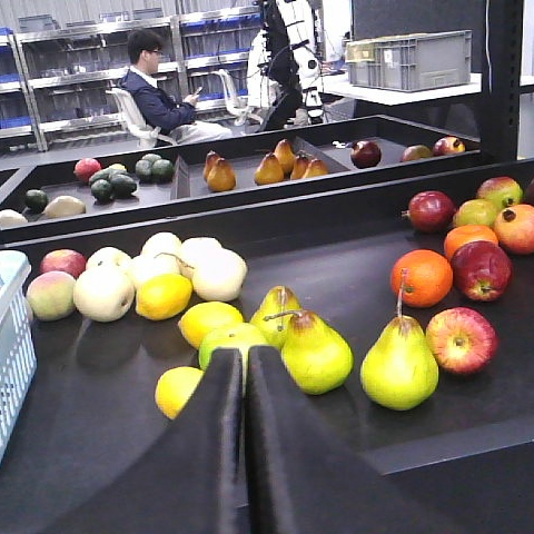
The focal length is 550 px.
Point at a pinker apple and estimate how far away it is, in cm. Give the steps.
Position in the image: (521, 227)
Opposite edges: (514, 206), (530, 253)
Apparent size = sqrt((530 - 514)^2 + (253 - 206)^2) = 50 px
True size: about 7.5 cm
Depth = focal length * true size / apparent size = 550 * 7.5 / 50 = 82.5 cm
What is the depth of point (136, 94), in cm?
337.7
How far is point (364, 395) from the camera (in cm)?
57.2
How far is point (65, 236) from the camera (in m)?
1.022
